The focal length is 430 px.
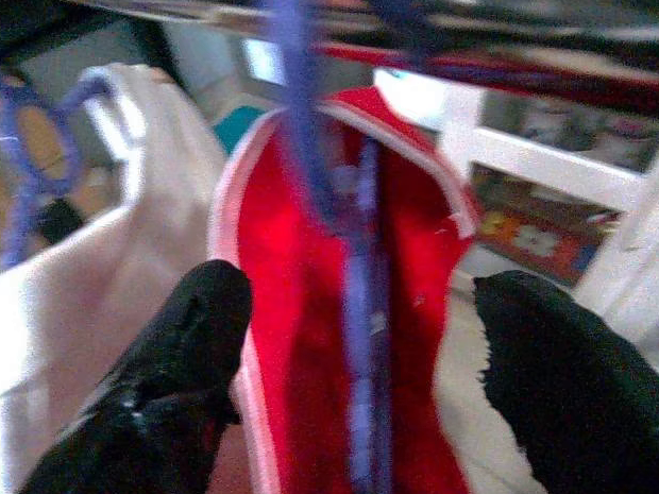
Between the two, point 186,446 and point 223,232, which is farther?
point 223,232

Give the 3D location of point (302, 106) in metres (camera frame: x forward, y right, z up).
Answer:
(0.065, -0.004, 0.021)

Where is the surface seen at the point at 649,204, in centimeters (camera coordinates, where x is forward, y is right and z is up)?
(54.2, 41.2, 5.5)

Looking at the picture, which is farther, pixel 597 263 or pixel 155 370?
pixel 597 263

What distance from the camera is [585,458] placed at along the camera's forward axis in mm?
66

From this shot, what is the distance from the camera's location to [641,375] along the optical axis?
2.51 inches

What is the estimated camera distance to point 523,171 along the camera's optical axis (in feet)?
2.160

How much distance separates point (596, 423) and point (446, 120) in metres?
0.673

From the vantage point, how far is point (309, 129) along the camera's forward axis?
0.067 meters

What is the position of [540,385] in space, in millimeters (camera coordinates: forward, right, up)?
(78, 39, -25)

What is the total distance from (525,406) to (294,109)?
0.070 meters

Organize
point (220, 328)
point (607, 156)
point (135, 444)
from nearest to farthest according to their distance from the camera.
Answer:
point (135, 444) < point (220, 328) < point (607, 156)

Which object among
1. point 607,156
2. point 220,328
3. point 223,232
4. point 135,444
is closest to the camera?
point 135,444

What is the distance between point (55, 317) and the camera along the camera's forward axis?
148 millimetres

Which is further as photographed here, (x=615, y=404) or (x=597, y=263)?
(x=597, y=263)

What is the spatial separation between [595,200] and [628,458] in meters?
0.643

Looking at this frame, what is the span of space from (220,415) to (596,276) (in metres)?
0.769

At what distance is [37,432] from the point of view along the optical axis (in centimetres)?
13.9

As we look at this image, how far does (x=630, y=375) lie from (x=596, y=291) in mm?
773

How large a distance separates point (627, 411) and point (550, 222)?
2.668 ft

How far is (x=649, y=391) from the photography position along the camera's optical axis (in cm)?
6.1

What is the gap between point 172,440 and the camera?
62 millimetres

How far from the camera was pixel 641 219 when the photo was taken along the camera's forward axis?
1.850 ft
